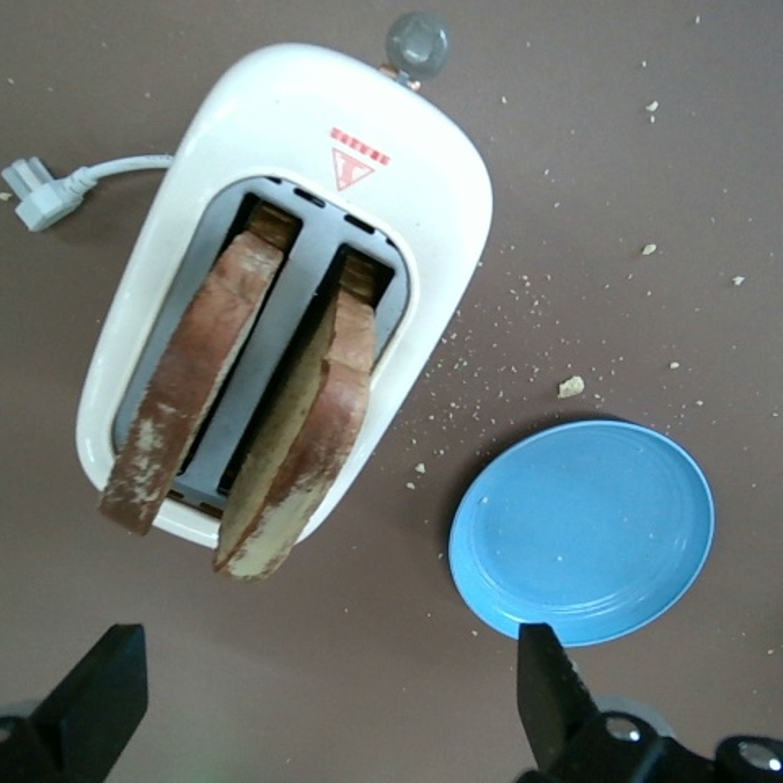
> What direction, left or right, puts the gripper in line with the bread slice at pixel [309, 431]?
left
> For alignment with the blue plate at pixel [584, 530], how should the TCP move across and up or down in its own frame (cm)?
17.2 cm right; 6.9 cm down
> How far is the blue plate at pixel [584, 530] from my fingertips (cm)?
roughly 36.9 cm
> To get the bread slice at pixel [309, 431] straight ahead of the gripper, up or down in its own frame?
up
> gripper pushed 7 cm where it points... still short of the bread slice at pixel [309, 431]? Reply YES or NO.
NO
